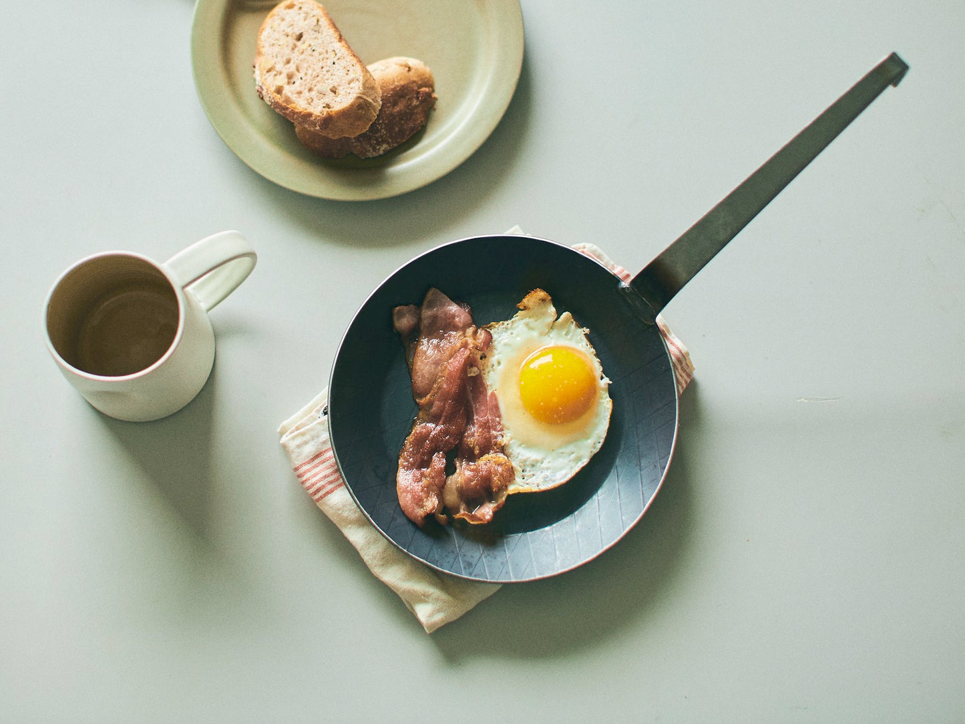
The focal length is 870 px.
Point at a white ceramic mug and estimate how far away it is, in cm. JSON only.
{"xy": [143, 324], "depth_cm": 48.1}
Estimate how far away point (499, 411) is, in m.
0.511
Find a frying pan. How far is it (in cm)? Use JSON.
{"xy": [613, 338], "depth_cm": 51.7}
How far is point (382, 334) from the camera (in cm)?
50.8
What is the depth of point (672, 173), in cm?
55.3
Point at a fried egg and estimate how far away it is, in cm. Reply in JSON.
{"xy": [547, 393], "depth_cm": 50.2}
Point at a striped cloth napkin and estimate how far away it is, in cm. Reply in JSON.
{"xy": [364, 535], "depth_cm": 50.8}
